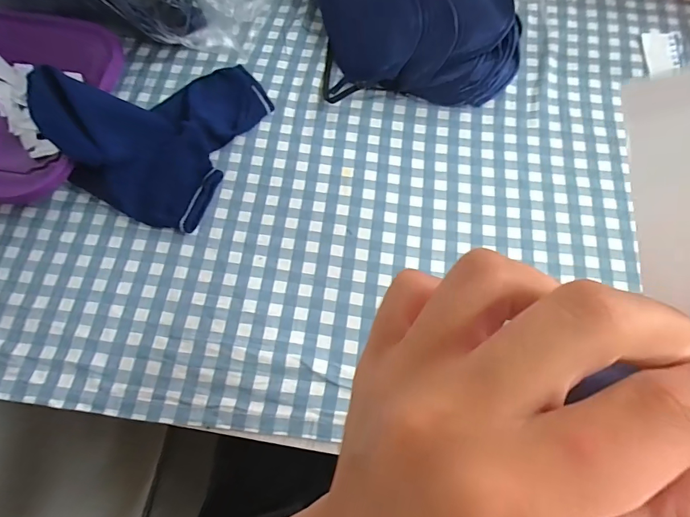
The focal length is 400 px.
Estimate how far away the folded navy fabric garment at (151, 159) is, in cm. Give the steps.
Edges: (27, 105), (274, 106)
True span ≈ 20.0 cm
Span in the image = √((274 - 27)² + (106 - 105)²) = 247 px
Distance from the camera = focal length × true span / span in the image = 400 × 20.0 / 247 = 32.4 cm
